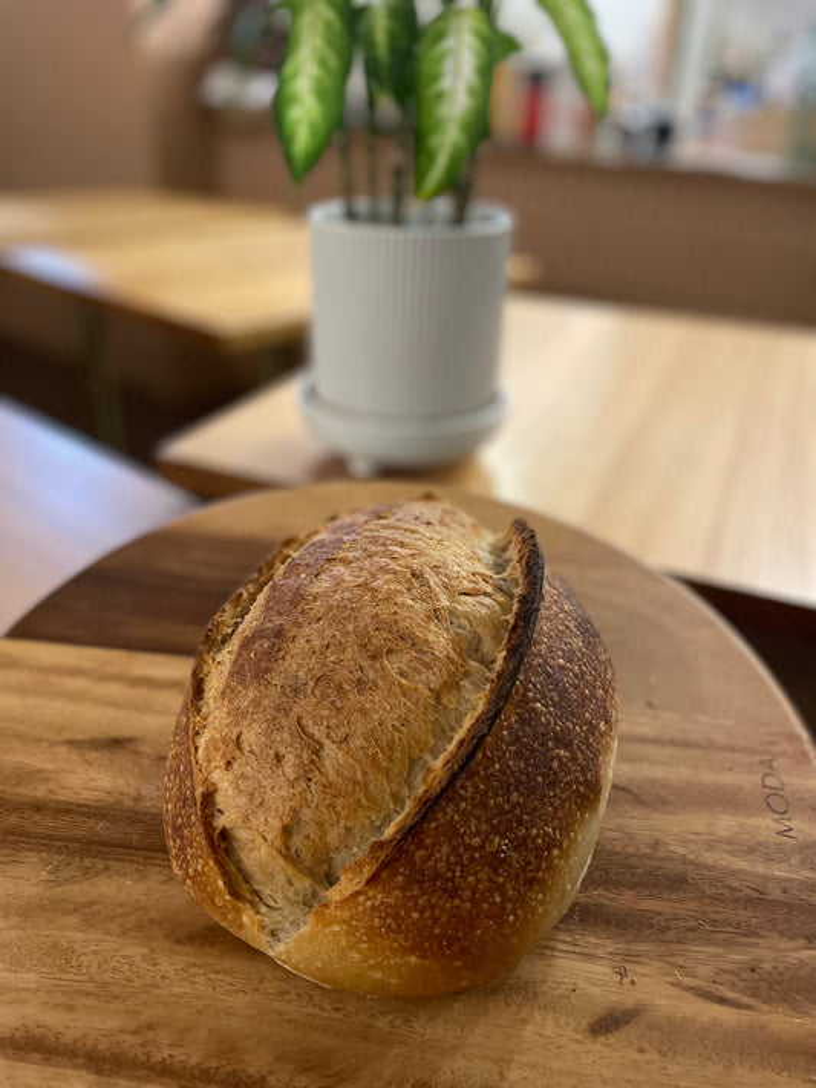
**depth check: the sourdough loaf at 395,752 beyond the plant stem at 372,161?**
no

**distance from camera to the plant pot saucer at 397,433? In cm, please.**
75.9 cm

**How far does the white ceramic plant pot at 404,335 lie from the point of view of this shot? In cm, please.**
73.8 cm

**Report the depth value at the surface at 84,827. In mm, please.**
525 mm

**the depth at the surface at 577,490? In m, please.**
0.800 m

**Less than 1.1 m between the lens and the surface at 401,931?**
yes

